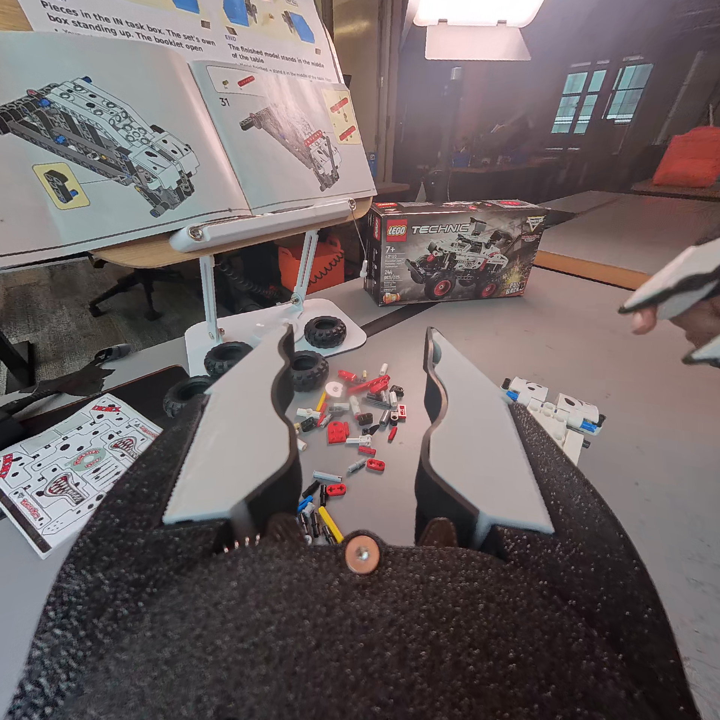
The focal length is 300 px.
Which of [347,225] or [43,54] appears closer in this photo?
[43,54]

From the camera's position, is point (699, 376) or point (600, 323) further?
point (600, 323)

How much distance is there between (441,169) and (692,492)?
66.6cm

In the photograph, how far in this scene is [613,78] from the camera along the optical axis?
3.408 m

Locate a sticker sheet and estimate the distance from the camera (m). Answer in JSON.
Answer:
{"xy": [66, 459], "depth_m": 0.260}

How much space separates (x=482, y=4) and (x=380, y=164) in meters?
3.970

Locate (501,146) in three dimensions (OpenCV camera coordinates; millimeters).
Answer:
(1373, -2077, 2937)

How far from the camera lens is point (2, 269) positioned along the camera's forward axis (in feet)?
0.648

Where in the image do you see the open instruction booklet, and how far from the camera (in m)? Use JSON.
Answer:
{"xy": [117, 136], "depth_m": 0.217}

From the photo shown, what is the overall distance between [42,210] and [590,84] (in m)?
5.304

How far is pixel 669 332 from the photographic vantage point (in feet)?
1.450

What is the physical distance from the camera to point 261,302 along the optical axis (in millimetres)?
2018

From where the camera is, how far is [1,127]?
0.601 feet

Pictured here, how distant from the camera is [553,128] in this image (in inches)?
141.78

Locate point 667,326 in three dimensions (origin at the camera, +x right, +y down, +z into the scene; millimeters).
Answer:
(465, -51, 457)

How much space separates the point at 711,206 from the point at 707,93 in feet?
12.779

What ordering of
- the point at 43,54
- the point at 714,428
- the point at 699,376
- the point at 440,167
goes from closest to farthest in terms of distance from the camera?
1. the point at 43,54
2. the point at 714,428
3. the point at 699,376
4. the point at 440,167

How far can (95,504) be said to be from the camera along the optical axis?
230 mm

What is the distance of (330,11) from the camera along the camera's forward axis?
3.337m
